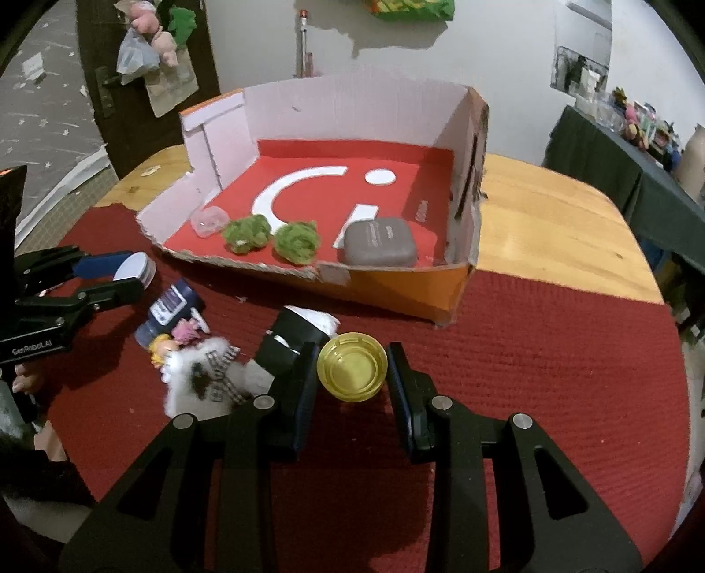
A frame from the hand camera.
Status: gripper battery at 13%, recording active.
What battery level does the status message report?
The gripper battery is at 13%.
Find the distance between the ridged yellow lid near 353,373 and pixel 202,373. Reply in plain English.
The distance from the ridged yellow lid near 353,373 to pixel 202,373 is 9.5 centimetres.
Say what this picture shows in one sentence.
A black gripper holds a round yellow lid over a red cloth, in front of an open cardboard box and some small items on a table.
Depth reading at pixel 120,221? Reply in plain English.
The z-distance from the camera to pixel 120,221 is 30.7 centimetres.
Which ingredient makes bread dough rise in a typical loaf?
Yeast
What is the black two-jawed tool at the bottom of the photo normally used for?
It is used for gripping and picking up objects.
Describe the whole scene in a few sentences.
A table partly covered with a dark red cloth holds an open cardboard box with a red inside, and a few small items sit in the box. Black gripper jaws reach in from the bottom, with a round yellow lid between them, and another black gripper is at the left. Behind the table are a pale wall, a dark door with things hanging on it, and a cluttered side table.
